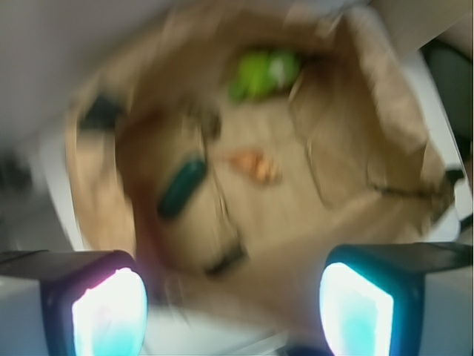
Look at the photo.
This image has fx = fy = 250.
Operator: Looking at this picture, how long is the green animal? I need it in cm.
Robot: 6.3cm
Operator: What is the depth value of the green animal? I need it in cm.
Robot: 22.5cm
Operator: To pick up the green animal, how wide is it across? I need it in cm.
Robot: 4.3cm
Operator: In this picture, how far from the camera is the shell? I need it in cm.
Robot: 23.5cm
